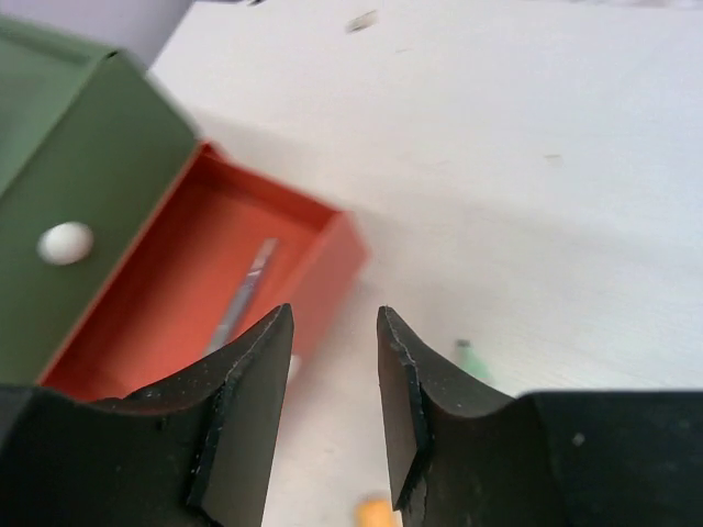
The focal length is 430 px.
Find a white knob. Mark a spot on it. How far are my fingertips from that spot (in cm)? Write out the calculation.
Where the fingertips would meet: pixel (333, 318), depth ~ 14.9 cm
White knob: pixel (64, 244), depth ~ 20.8 cm
Ahead = object depth - fingertip depth = 20.8 - 14.9 = 5.9 cm
Right of the fingertips ~ -13.4 cm
Down from the fingertips ~ -2.9 cm
Distance = sqrt(ahead**2 + right**2 + down**2) = sqrt(5.9**2 + (-13.4)**2 + (-2.9)**2) = 14.9 cm
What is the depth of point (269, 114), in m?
0.46
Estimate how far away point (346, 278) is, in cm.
26.7
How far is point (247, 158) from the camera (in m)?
0.45
